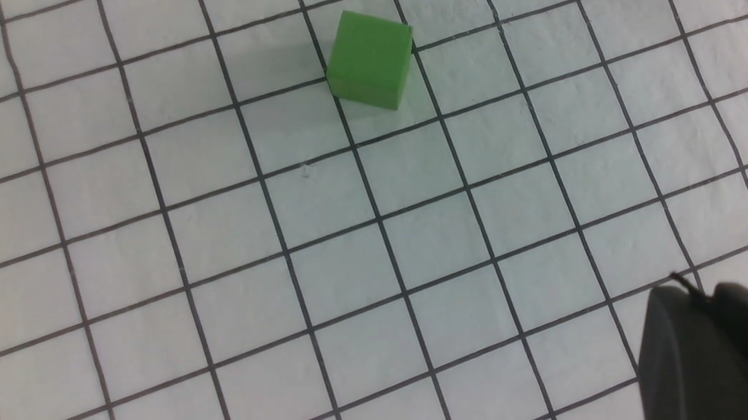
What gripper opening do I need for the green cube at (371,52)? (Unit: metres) About 0.037m
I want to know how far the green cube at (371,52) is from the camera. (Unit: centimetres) About 30.9cm
